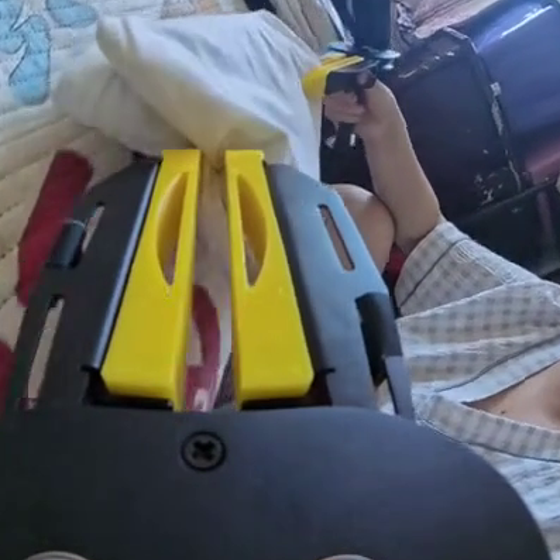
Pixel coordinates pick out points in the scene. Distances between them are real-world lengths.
The vector from the point at <515, 40> to the point at <277, 288> has a length of 52.8 inches.
From the lens, the point at <110, 313> is about 2.9 inches away.
For the point at <555, 68> versus the point at <277, 288>, the deeper object is the point at <555, 68>.
A string stretched from the point at <312, 26> to the point at <110, 313> would measure 21.6 inches.
Looking through the camera, the point at <538, 65> is about 38.6 inches away.
How much farther the point at <515, 40> is than the point at <312, 26> from the camera: 19.0 inches.
The point at <284, 206> lies at roughly 3.9 inches from the camera.
